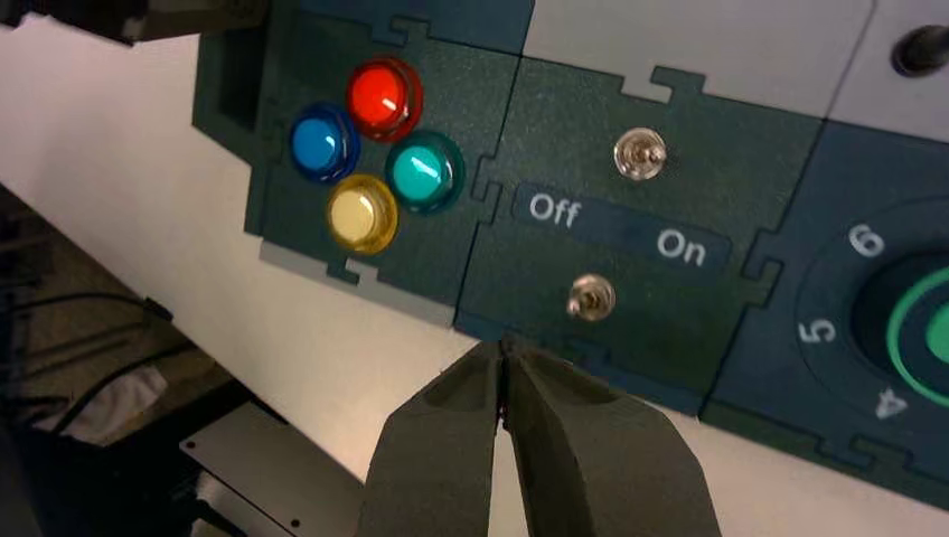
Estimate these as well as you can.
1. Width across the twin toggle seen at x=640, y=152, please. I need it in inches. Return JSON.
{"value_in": 0.7}
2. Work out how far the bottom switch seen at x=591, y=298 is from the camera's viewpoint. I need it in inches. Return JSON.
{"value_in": 7.0}
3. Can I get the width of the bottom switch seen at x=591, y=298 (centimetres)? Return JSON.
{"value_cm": 1.7}
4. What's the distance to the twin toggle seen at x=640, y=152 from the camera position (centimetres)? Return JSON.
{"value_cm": 16.4}
